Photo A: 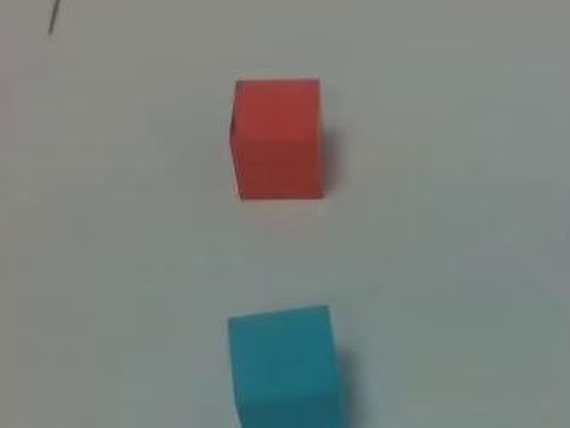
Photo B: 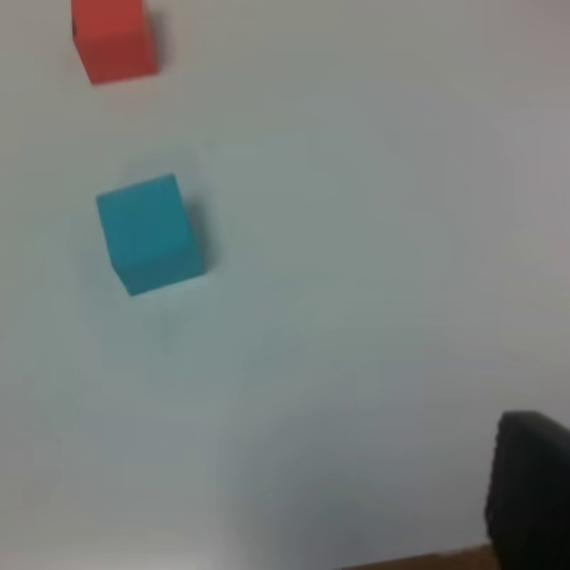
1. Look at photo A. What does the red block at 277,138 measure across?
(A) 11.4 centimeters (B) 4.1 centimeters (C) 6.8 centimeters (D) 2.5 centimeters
(B)
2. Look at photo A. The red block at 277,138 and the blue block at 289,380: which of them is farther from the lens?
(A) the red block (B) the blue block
(A)
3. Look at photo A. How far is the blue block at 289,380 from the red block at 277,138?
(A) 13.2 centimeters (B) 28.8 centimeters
(A)
